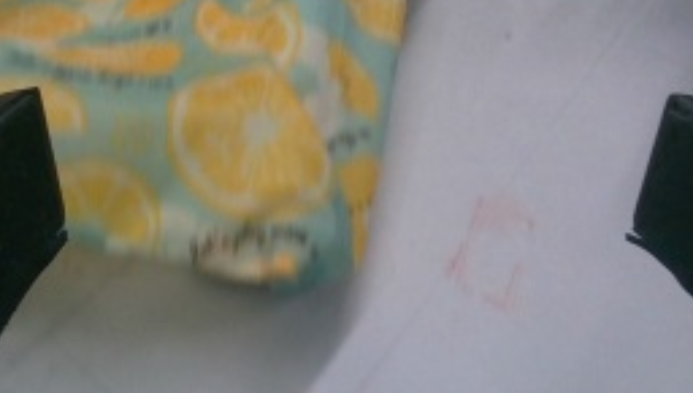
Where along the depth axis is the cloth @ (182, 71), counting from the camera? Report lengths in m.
0.188
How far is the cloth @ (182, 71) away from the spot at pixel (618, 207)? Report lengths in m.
0.192
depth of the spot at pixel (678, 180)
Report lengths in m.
0.081
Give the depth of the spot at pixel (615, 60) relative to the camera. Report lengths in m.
0.317
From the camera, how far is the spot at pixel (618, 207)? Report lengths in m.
0.263
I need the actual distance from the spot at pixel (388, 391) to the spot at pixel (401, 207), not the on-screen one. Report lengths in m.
0.074
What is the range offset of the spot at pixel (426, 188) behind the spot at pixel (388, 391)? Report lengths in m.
0.046
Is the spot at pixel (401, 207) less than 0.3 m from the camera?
yes
